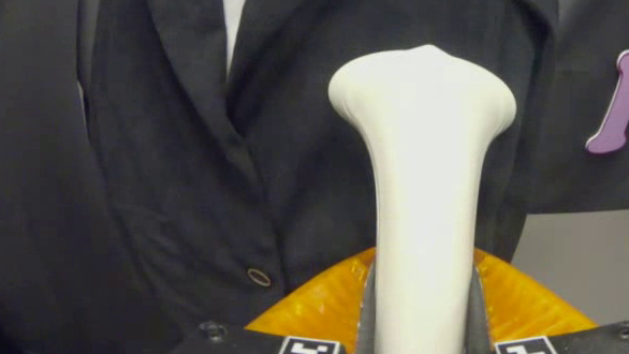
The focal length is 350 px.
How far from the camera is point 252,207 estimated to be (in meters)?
0.242

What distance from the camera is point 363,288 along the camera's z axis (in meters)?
0.116

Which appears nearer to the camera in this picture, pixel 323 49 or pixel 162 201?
pixel 323 49

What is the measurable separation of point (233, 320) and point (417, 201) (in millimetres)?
266

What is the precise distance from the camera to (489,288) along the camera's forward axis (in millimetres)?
101

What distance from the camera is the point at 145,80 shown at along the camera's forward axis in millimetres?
237

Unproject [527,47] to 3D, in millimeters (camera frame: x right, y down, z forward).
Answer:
(140, -98, 184)

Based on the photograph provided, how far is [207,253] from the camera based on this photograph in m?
0.276

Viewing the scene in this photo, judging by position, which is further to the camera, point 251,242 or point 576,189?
point 576,189

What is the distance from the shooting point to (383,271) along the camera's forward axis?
0.117 m

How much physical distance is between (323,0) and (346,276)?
0.583 ft

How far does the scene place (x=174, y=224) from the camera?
0.904ft

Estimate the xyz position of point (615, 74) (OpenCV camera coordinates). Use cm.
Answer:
(64.6, -23.6, 50.9)

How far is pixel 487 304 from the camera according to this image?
93 mm

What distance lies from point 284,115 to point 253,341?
167 millimetres

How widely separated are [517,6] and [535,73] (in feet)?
0.187

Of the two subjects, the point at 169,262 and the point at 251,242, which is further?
the point at 169,262
